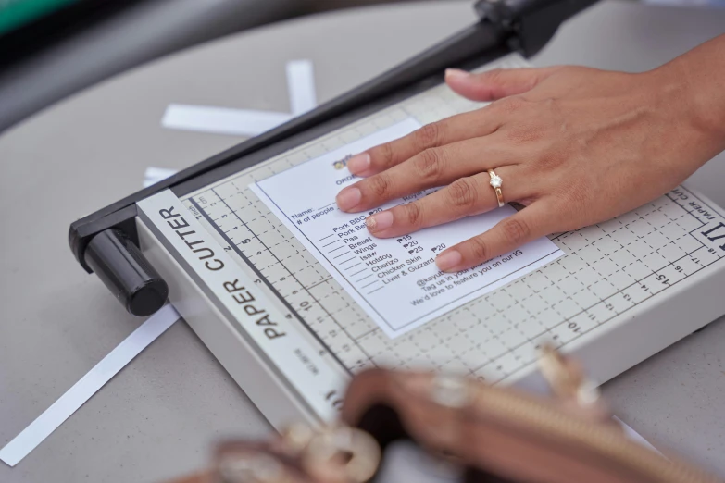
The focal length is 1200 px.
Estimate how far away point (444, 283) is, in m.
0.622
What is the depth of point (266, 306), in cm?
60.9
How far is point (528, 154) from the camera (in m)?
0.668
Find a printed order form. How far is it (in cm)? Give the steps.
Pixel: (396, 259)
Edges: (252, 184), (505, 284)
Size in pixels = √((505 − 252)² + (284 − 184)²) = 272 px
Physical size ≈ 14.5 cm
Distance from the camera = focal length × physical size ÷ size in pixels = 1200 × 14.5 ÷ 272 = 64.0 cm
